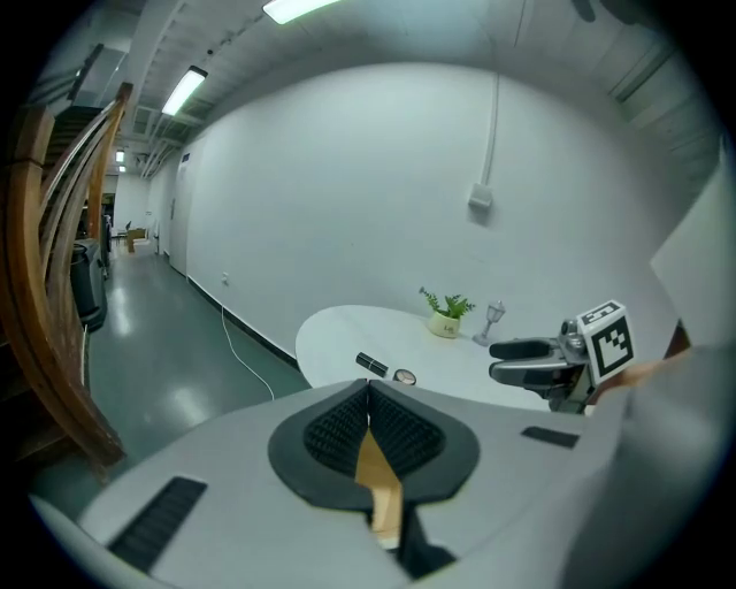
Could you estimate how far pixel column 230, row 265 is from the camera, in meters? 1.329 m
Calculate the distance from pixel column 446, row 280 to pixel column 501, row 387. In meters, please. 0.487 m
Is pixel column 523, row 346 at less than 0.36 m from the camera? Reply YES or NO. YES
